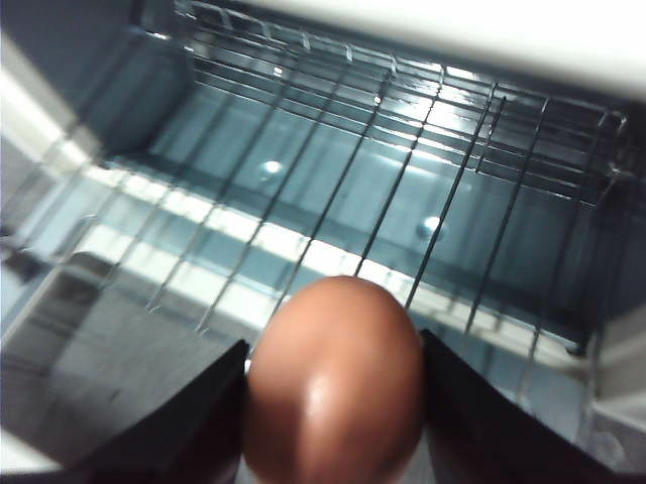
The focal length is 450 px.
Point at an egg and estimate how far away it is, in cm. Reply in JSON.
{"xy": [335, 393], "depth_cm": 9.1}
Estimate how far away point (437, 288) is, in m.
0.207
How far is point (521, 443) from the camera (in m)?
0.072
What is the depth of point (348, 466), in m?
0.088
